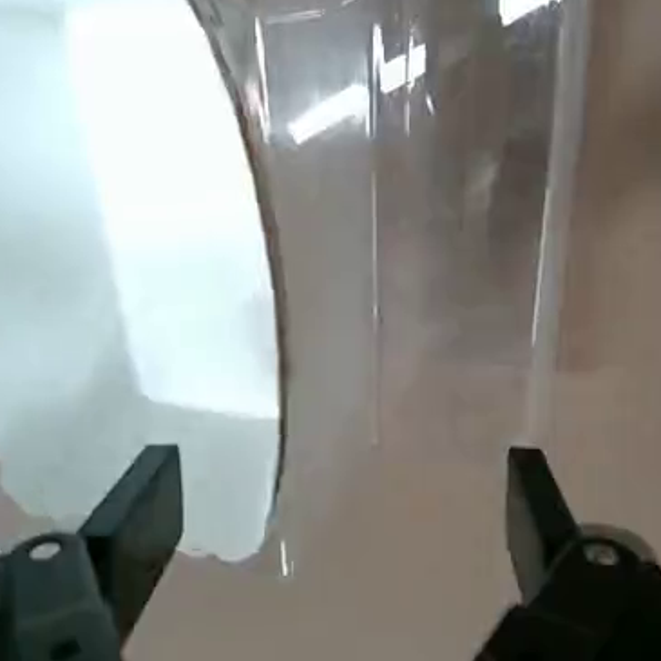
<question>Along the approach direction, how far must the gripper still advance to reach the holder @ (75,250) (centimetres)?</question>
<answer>7.7</answer>
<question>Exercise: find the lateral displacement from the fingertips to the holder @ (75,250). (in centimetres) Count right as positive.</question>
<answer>-9.4</answer>
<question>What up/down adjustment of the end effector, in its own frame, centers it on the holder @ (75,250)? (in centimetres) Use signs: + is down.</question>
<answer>-3.8</answer>
